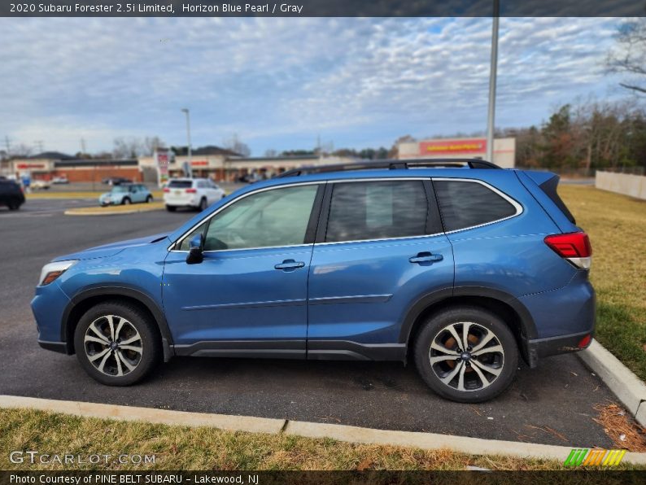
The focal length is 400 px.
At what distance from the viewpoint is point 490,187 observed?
3153 mm

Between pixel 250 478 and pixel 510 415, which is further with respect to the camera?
pixel 510 415

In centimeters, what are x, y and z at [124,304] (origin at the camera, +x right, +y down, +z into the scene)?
(-165, 52, 333)

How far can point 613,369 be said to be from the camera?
332 cm

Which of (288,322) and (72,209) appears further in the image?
(72,209)

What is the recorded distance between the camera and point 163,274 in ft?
10.6

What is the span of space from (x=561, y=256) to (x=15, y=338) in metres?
5.45

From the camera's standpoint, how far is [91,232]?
518 inches

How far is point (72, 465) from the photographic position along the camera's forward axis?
7.92 feet

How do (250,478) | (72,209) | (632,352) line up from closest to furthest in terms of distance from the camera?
(250,478)
(632,352)
(72,209)

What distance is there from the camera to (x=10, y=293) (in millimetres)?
6291

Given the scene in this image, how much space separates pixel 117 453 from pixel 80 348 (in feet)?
4.14

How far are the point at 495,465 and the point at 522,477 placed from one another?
15 cm

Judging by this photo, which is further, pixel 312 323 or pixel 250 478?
pixel 312 323

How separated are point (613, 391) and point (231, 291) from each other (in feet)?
10.3

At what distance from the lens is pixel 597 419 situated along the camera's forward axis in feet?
9.42

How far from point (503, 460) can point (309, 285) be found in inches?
65.4

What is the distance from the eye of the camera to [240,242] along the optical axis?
3.31 meters

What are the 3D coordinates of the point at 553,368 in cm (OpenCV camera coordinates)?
(210, 114, 366)

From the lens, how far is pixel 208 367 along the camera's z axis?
379cm

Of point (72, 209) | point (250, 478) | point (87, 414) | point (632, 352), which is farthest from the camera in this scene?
point (72, 209)

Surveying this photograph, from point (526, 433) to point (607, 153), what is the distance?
77618mm

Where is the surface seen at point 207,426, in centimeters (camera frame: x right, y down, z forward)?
(-78, 125, 273)
